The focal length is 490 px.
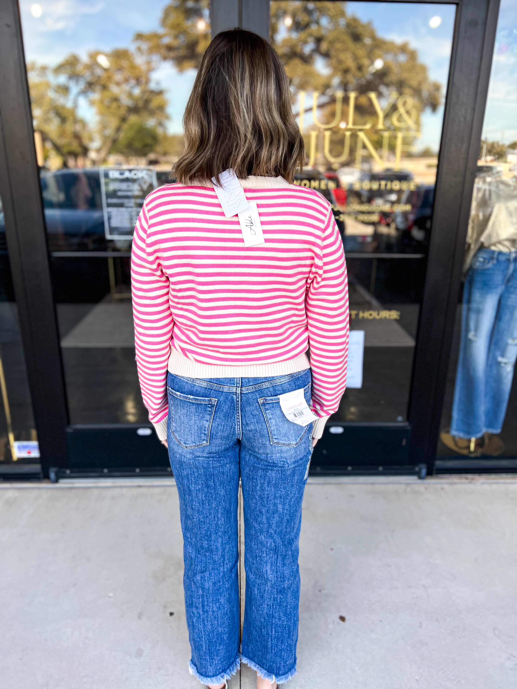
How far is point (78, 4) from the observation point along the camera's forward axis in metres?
2.81

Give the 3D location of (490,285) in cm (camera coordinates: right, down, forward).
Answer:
(118, -30, 251)

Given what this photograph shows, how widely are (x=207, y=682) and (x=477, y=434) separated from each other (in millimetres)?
1908

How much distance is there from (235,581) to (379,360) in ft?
5.24

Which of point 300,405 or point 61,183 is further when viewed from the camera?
point 61,183

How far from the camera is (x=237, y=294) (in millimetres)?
1169

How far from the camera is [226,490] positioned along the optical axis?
134 cm

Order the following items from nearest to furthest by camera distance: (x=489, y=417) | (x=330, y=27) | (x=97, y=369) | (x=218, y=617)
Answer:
1. (x=218, y=617)
2. (x=330, y=27)
3. (x=489, y=417)
4. (x=97, y=369)

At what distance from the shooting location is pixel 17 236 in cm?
229

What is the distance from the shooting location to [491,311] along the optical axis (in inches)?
101

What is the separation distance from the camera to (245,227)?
1100mm

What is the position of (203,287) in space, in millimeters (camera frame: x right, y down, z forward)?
(-130, -135, 1165)

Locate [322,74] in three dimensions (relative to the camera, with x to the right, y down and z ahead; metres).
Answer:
(0.30, -1.26, 2.30)

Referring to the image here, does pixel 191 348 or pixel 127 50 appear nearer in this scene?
pixel 191 348

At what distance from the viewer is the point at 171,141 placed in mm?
3461

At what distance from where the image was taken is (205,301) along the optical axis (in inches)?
46.7

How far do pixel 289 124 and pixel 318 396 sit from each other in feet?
2.41

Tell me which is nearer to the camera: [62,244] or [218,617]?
[218,617]

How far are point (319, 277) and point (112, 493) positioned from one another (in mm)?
1817

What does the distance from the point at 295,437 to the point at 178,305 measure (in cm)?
46

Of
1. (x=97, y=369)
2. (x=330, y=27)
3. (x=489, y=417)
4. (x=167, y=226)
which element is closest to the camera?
(x=167, y=226)

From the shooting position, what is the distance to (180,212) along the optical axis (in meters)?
1.12

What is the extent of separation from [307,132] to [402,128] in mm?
445
